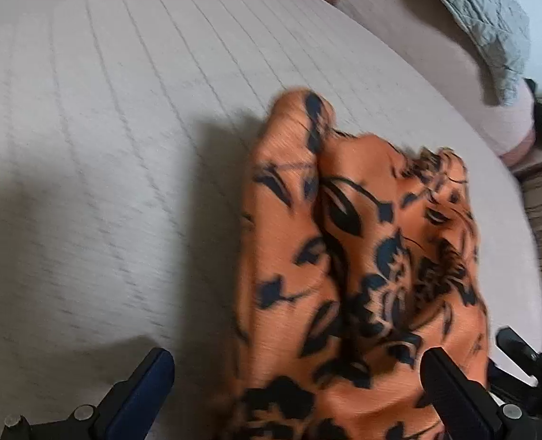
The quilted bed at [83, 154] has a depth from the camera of 5 inches.
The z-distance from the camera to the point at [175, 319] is 5 inches.
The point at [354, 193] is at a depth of 5 inches.
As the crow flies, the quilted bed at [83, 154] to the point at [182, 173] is 2 inches.
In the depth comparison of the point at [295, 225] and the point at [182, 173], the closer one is the point at [295, 225].
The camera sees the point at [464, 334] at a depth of 5 inches.
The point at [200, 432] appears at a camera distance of 4 inches.
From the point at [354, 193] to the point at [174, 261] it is 3 inches.
